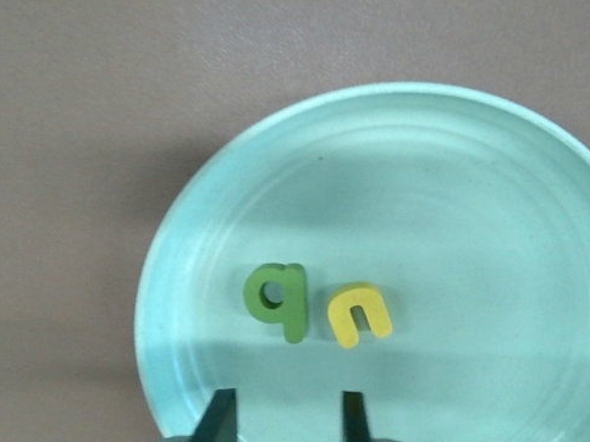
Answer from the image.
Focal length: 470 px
Query: Which lies at a shorter distance from the camera: the surface at <128, 397> or the green plate at <538, 198>?
Result: The green plate at <538, 198>
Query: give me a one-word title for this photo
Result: letters
Query: Does the gap between the lens and the surface at <534, 327> exceed 30cm?
Result: No
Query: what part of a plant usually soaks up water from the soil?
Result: the roots
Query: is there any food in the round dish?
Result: no, there isn't
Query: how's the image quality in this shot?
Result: it's a bit soft and grainy, with fairly dim, even lighting.
Query: Camera-to-surface at <440, 281> range?
Result: Around 18.8cm
Query: What's the depth to the surface at <469, 377>?
Result: Around 19.5cm
